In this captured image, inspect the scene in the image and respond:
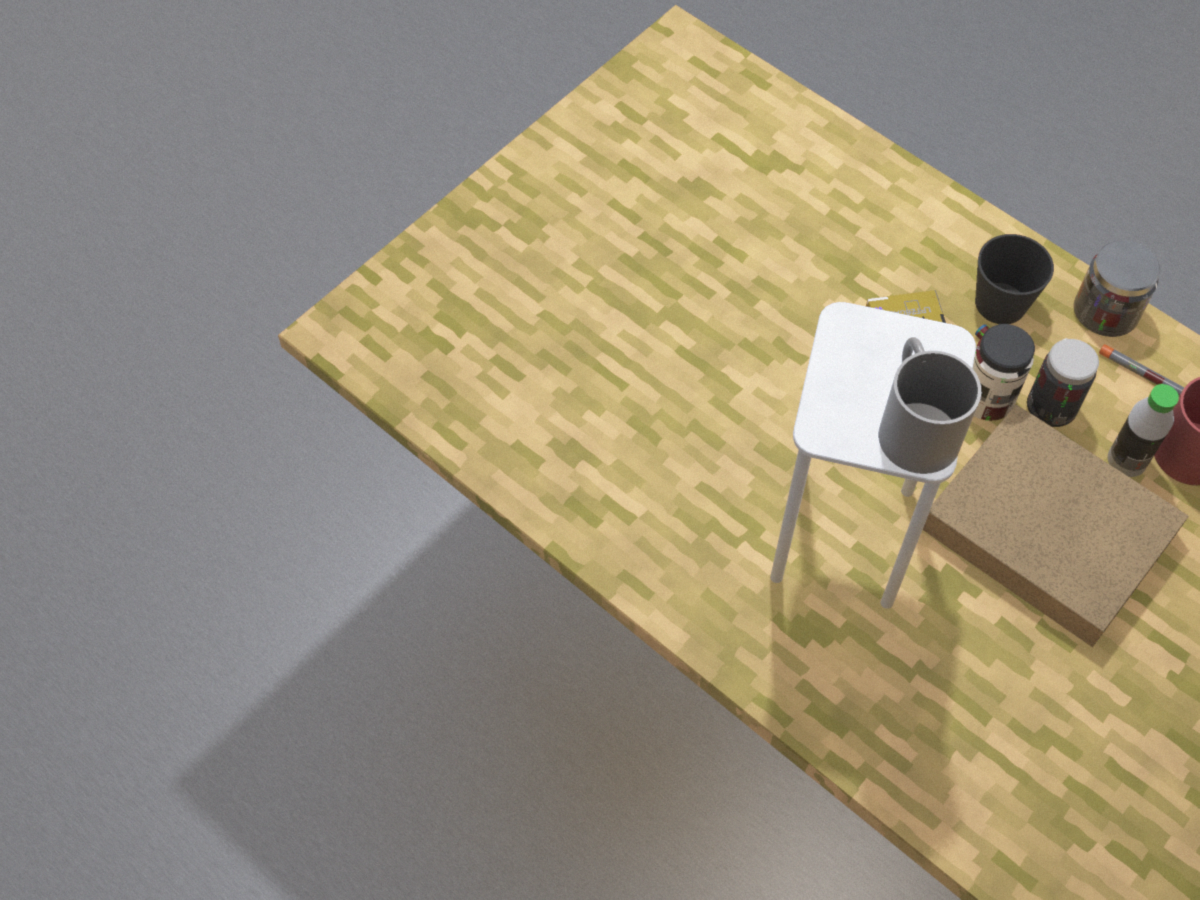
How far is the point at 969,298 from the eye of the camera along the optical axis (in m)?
1.988

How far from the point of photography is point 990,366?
180.9 centimetres

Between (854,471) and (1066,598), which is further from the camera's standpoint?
(854,471)

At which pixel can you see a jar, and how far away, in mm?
(1002,369), 1802 mm

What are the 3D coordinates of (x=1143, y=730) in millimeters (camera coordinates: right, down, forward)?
(583, 301, 1701)

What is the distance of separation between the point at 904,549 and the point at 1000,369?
28.4 centimetres

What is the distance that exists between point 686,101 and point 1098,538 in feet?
2.678

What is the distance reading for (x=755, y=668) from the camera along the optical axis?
5.693ft

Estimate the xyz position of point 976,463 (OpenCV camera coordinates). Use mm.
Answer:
(431, 15, 1817)

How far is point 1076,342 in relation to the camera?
5.988 feet

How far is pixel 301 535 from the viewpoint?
2767 millimetres

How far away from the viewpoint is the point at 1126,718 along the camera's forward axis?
1708 mm

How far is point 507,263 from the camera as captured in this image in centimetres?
201.3

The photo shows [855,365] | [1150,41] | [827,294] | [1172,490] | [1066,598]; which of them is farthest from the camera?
[1150,41]

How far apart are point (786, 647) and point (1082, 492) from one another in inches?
15.14

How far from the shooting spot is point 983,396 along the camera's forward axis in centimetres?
185.3

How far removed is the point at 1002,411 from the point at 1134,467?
0.162 meters

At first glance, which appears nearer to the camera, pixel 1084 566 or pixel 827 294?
pixel 1084 566
